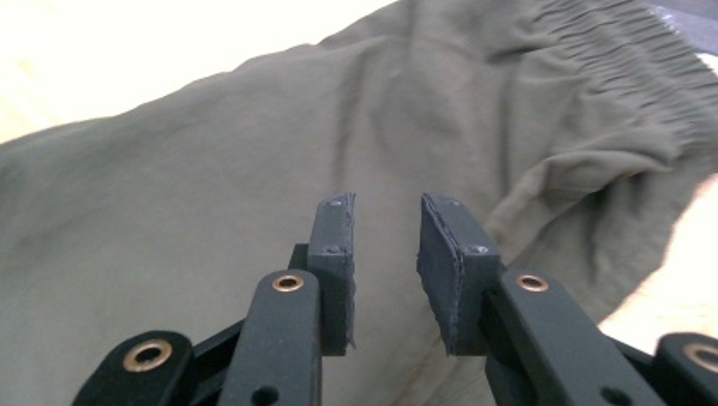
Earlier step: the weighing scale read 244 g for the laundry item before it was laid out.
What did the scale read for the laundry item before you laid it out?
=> The scale read 244 g.
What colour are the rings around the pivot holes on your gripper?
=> Copper or bronze
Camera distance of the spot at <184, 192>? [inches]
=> Somewhere near 7.8 in.
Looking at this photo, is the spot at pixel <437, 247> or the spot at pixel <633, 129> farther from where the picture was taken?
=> The spot at pixel <633, 129> is more distant.
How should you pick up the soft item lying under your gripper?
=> Pinch a raised fold and lift gently
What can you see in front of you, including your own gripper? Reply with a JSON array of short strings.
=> ["gripper with two fingers", "dark grey-green cloth item with a gathered elastic edge", "pale surface", "bluish-grey item at the top right corner"]
